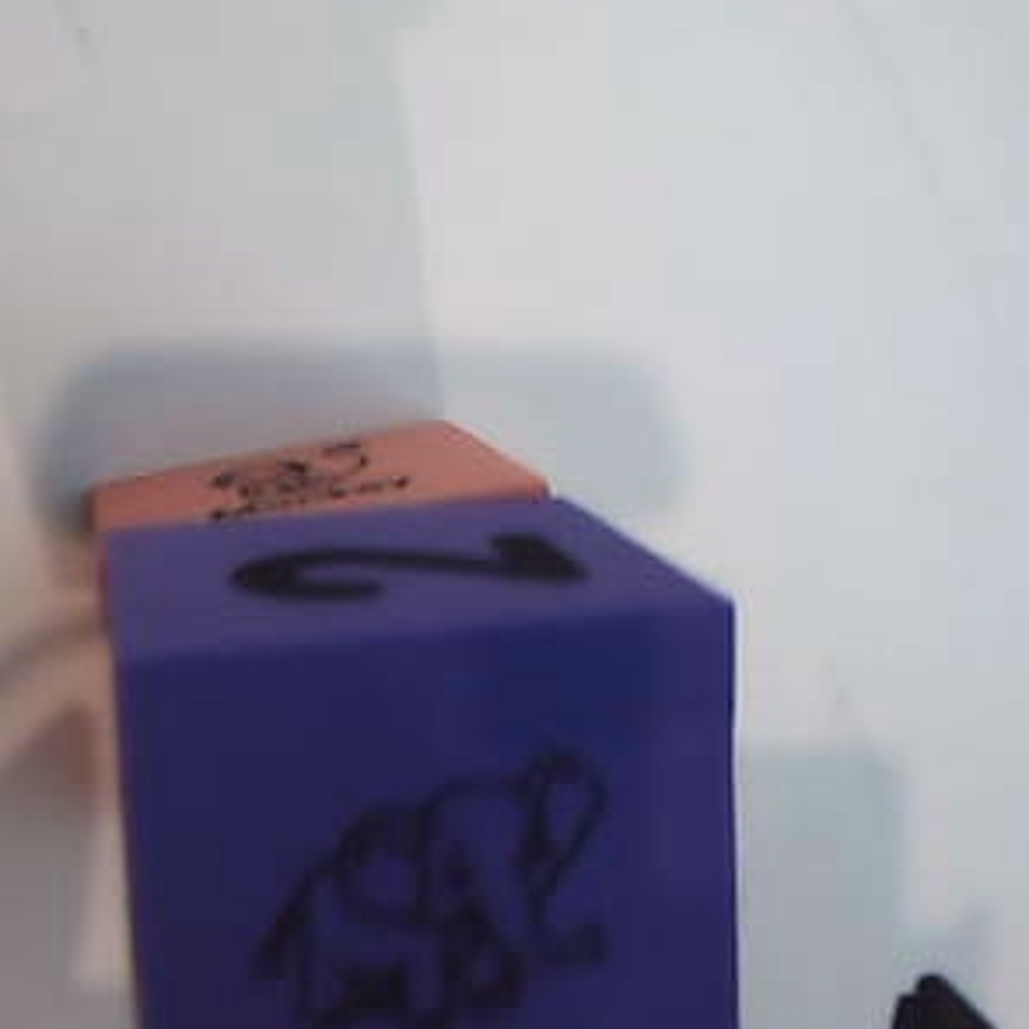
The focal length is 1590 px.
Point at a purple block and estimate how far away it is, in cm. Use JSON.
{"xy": [428, 862], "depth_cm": 12.4}
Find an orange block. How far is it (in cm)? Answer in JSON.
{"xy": [316, 484], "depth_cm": 18.8}
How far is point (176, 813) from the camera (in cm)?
11.9
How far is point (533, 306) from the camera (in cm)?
22.1
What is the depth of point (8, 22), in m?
0.200
